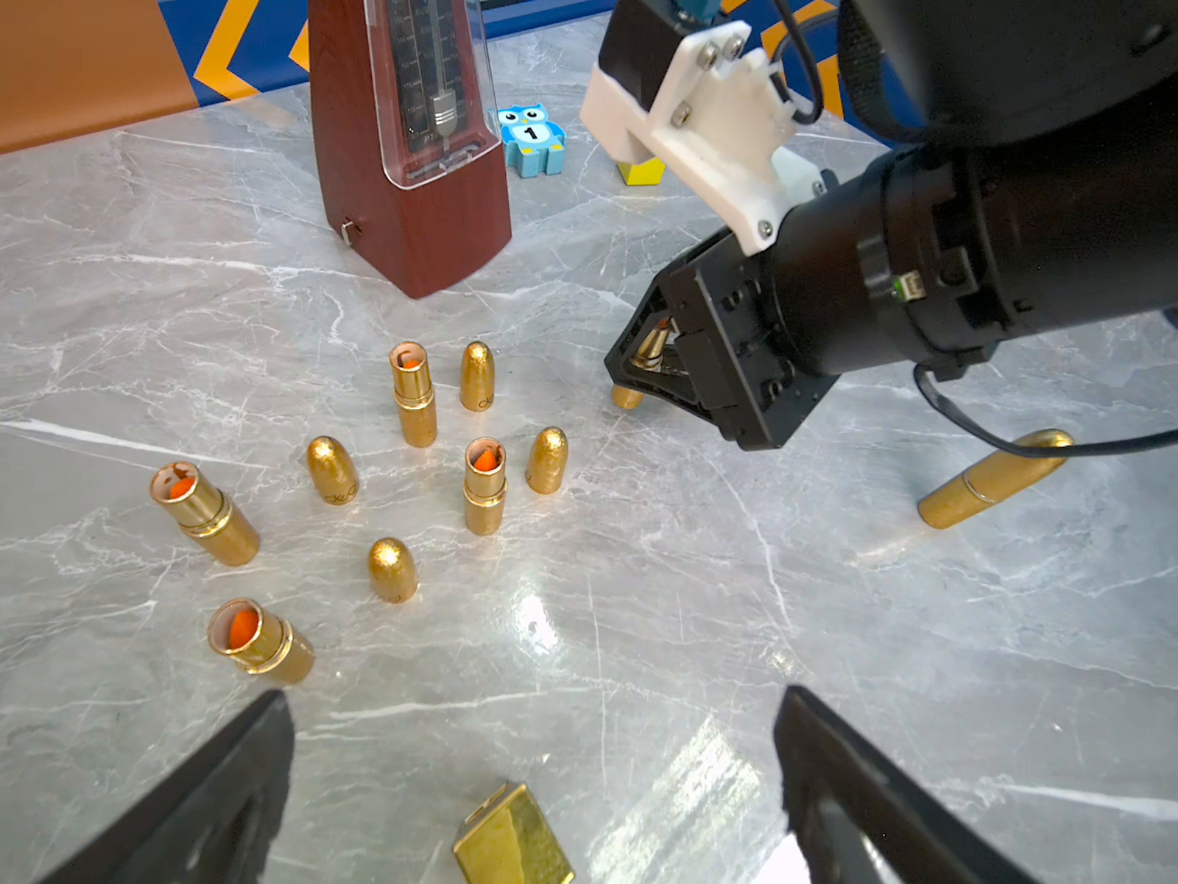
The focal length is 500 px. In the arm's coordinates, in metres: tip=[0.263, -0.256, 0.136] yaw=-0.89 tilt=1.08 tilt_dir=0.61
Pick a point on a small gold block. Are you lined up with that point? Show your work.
Small gold block: at (513, 839)
Going straight down, the gripper lands at: (501, 757)
Offset right in the image ~ -0.001 m
Offset up in the image ~ -0.020 m
Image right, in the arm's axes = (cos(yaw), sin(yaw)) = (cos(-0.89), sin(-0.89)) = (0.629, -0.777)
Image up, in the arm's axes = (-sin(yaw), cos(yaw)) = (0.777, 0.629)
Move = offset right * image right + offset up * image up = -0.001 * (0.629, -0.777) + (-0.020) * (0.777, 0.629) = (-0.016, -0.012) m
New position = tip + move = (0.263, -0.256) + (-0.016, -0.012) = (0.247, -0.268) m
Distance to move = sqrt((-0.016)**2 + (-0.012)**2) = 0.02000 m
Lined up (within 0.02 m)? 0.02000 >= 0.02, so no
